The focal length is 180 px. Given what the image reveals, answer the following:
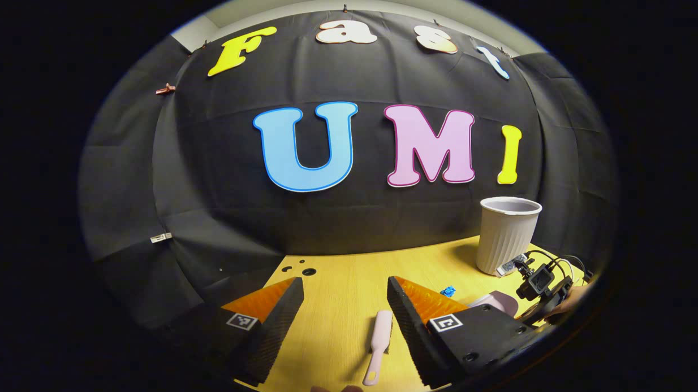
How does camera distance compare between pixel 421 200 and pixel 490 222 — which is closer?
pixel 490 222

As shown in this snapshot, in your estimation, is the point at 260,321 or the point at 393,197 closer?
the point at 260,321

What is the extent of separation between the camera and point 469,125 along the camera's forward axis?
0.508 meters

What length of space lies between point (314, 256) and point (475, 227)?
2.314ft

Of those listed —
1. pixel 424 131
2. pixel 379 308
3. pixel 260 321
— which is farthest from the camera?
pixel 424 131

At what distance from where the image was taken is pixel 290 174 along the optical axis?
0.515 metres

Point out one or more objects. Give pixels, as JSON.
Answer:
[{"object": "broom handle", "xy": [379, 347]}, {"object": "white ribbed garbage bin", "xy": [508, 234]}]

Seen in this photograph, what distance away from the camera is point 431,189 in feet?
1.915

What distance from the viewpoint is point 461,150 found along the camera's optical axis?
534 mm

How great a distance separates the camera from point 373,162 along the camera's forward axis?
54.0 centimetres

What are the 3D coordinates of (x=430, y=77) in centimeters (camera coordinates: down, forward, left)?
(-45.8, 43.9, -27.5)

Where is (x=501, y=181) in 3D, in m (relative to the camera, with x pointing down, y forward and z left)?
(-0.072, 0.567, -0.650)

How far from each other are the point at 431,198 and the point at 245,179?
635 millimetres

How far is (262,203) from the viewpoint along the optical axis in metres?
0.543

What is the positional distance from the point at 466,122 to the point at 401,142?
11.42 inches

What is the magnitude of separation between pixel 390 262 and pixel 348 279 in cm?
17.3

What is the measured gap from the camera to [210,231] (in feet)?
1.747

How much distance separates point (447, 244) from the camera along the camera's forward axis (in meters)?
0.673
